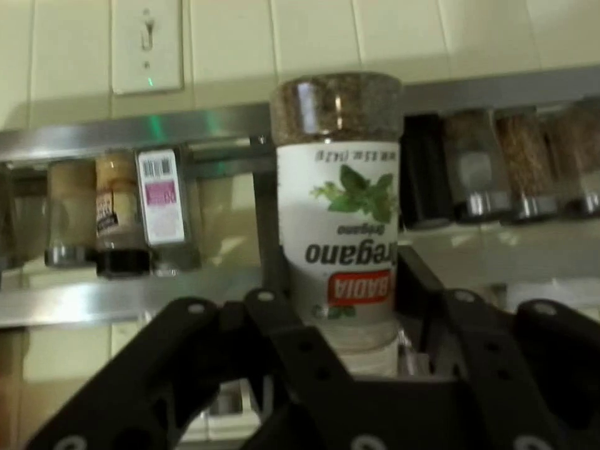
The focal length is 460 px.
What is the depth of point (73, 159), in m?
0.380
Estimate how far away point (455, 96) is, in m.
0.354
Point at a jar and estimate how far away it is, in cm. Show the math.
Location: (335, 110)
Edge pixels: (335, 73), (346, 351)
Size in pixels = √((346 - 335)² + (351 - 73)²) = 278 px
True size ≈ 8.6 cm
Distance from the camera = focal length × true size / size in pixels = 460 × 8.6 / 278 = 14.2 cm
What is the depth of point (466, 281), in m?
0.319
